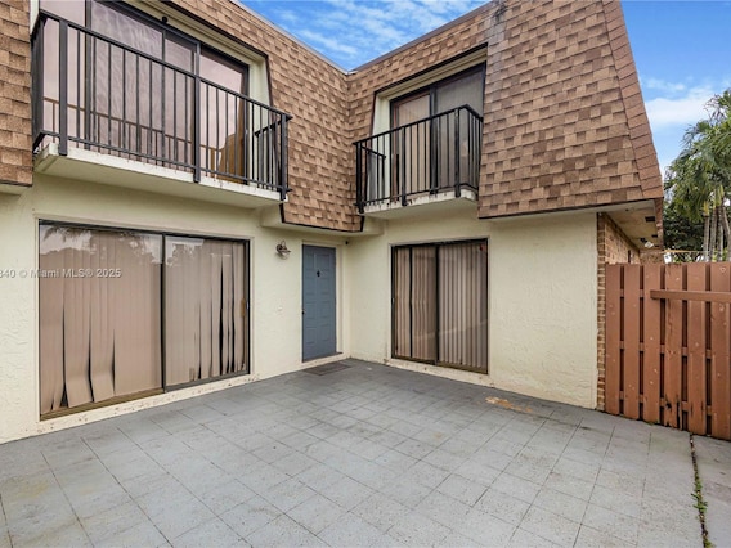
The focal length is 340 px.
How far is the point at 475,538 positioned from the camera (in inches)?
87.0

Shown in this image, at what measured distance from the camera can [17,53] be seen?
3343mm

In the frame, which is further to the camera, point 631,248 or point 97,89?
point 631,248

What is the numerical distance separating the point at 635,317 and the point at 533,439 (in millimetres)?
2114

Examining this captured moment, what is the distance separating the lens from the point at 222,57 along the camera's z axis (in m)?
5.44

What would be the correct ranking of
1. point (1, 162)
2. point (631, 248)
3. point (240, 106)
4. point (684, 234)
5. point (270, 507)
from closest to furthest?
point (270, 507)
point (1, 162)
point (240, 106)
point (631, 248)
point (684, 234)

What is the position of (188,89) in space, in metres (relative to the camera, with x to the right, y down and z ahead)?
(-2.58, -2.69, 4.97)

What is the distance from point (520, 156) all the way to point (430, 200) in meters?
1.41

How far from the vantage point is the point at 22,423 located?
3.65 meters

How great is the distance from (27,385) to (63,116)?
2833 mm

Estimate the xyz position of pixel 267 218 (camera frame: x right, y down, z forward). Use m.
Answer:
(-1.65, -0.94, 5.72)

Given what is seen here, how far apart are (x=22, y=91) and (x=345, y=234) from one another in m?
4.80

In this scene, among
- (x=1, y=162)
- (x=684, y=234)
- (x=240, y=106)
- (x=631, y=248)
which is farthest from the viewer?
(x=684, y=234)

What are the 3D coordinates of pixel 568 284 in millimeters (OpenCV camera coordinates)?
(2855, 155, 4767)

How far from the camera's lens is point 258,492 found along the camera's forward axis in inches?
107

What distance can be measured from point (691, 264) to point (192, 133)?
647 centimetres

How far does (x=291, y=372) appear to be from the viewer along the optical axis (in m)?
6.25

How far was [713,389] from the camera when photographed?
3745 millimetres

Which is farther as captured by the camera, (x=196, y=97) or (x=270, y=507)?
(x=196, y=97)

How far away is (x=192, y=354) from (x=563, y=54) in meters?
6.64

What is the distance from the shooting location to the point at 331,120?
6.62 meters

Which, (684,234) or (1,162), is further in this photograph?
(684,234)

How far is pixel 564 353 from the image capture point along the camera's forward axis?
4.77 metres
